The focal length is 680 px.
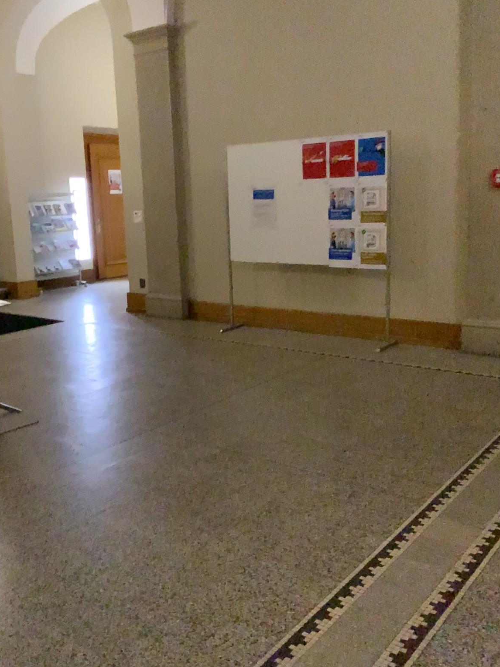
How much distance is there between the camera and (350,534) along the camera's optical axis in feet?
9.62

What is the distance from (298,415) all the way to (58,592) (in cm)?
217

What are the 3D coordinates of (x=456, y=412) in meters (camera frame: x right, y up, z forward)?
(1.29, -0.49, 4.33)

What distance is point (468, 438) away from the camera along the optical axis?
12.9 feet

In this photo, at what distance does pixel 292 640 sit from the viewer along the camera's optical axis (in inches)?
89.8

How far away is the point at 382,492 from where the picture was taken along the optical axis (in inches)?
130

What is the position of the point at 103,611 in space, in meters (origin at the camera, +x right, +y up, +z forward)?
(-0.52, -0.98, 2.45)

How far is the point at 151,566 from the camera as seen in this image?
8.96 feet

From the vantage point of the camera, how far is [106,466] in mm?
3711

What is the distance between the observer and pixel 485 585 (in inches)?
100.0

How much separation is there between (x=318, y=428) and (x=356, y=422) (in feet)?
0.86

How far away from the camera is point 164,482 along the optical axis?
3.50 meters

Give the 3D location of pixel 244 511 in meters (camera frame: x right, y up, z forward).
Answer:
(-0.03, -0.82, 3.18)

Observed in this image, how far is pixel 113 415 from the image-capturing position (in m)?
4.53
